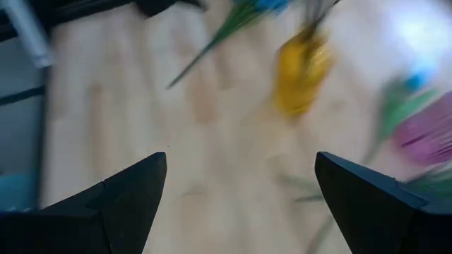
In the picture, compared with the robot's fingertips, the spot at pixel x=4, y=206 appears lower.
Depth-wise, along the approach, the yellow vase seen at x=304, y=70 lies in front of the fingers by 16.5 centimetres.
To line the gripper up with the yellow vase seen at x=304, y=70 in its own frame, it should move 7.8 centimetres to the right and 2.3 centimetres up.
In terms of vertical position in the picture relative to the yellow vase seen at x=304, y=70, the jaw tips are further down.
